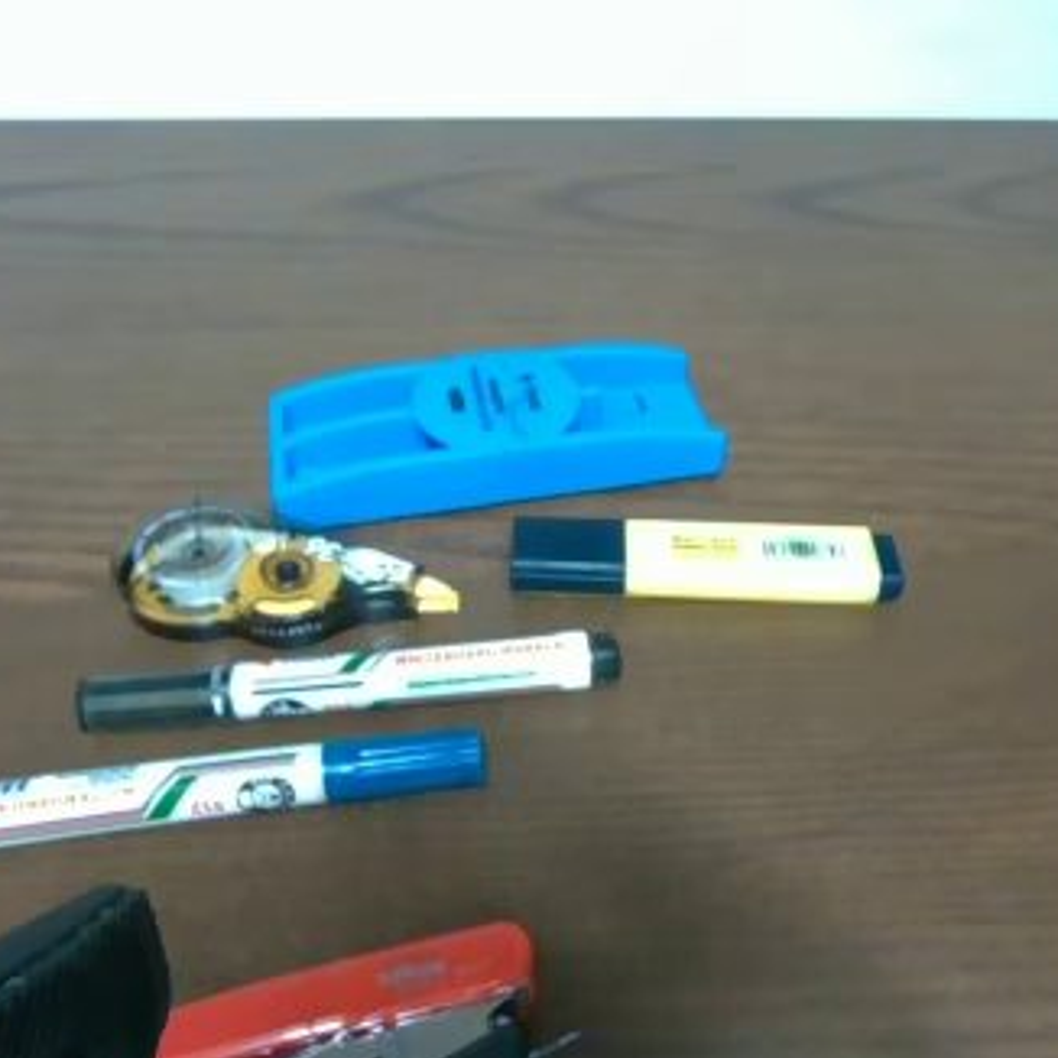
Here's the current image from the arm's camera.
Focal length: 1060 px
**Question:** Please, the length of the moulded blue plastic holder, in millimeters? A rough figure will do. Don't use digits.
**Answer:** One hundred thirty-eight millimetres.

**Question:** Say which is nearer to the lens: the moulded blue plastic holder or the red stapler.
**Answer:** The red stapler.

